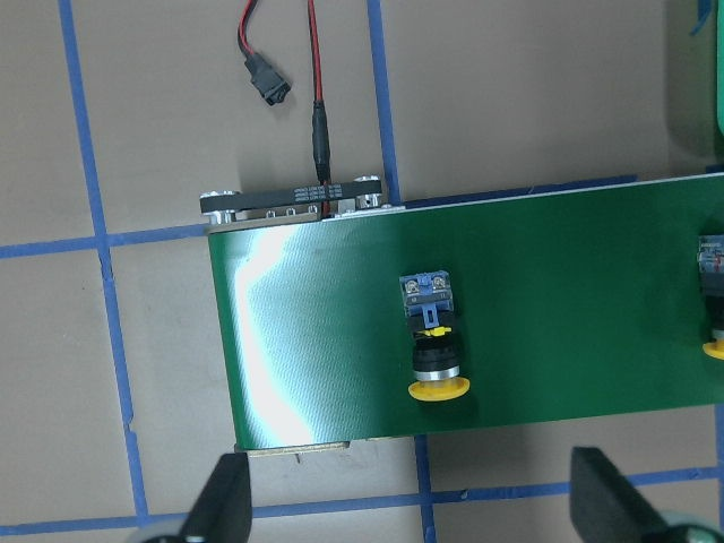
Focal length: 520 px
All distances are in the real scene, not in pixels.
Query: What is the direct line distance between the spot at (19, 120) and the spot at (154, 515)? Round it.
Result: 34 centimeters
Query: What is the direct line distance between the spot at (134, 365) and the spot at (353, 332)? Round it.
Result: 20 centimeters
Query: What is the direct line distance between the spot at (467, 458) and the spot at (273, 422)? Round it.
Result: 17 centimeters
